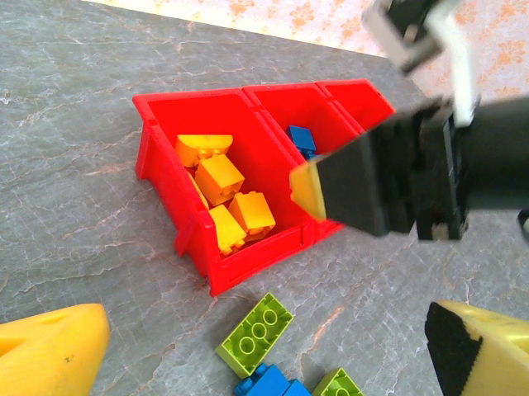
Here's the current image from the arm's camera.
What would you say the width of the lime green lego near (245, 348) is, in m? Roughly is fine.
0.03 m
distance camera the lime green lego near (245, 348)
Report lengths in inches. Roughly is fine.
10 in
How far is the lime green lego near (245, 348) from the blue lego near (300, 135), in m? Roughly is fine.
0.27 m
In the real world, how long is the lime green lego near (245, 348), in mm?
65 mm
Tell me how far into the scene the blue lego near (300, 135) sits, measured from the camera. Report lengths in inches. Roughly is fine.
17 in
